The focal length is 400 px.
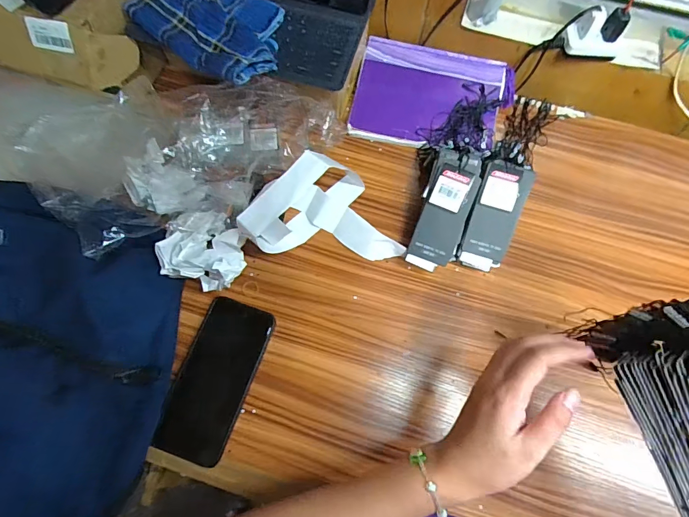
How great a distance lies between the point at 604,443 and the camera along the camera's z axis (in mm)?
444

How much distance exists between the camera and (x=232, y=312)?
0.457 m

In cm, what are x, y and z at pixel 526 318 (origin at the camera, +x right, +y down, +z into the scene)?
(22.0, 7.2, 48.3)

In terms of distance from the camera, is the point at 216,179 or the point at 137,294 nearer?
the point at 137,294

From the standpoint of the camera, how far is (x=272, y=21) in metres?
0.474

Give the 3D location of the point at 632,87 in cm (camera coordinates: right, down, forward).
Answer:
(39.4, -23.4, 54.7)

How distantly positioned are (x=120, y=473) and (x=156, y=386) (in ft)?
0.276

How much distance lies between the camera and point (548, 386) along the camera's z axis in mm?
463

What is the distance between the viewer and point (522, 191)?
46.7cm

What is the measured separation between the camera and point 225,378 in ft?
1.456

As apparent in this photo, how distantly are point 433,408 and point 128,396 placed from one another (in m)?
0.328

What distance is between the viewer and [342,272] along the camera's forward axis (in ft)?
1.646

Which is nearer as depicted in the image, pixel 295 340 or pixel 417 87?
pixel 295 340

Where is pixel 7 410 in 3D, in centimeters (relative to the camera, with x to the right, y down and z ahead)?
(-39.1, 17.6, 46.3)

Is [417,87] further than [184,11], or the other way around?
[417,87]

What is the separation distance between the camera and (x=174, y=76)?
24.04 inches

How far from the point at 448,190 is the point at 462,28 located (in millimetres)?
257

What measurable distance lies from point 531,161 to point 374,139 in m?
0.221

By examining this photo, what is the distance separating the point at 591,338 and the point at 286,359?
308 mm

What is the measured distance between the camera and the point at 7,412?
0.464 metres

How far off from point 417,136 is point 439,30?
154 mm
